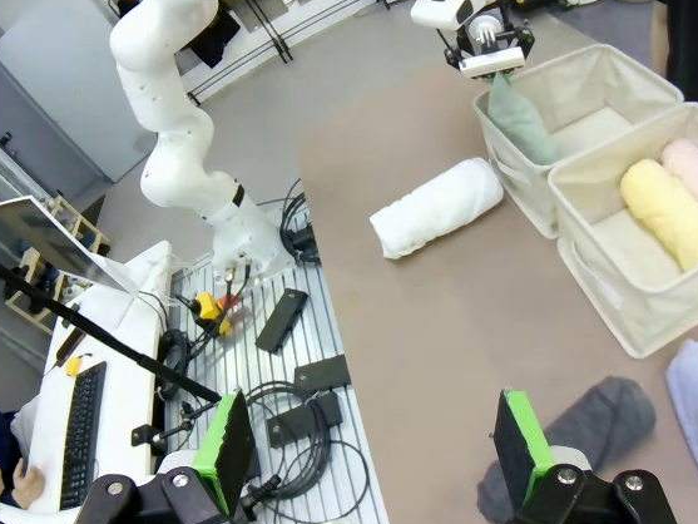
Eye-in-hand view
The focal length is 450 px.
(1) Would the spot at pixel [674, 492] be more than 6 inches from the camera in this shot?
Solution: yes
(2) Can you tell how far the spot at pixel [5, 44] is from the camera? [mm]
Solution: 3022 millimeters
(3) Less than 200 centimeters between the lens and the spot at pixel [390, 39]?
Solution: no
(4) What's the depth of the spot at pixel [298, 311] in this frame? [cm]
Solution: 97.6 centimeters
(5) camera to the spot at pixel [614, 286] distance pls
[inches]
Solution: 17.3 inches
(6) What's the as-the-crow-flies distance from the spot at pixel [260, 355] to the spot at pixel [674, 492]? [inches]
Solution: 31.9 inches
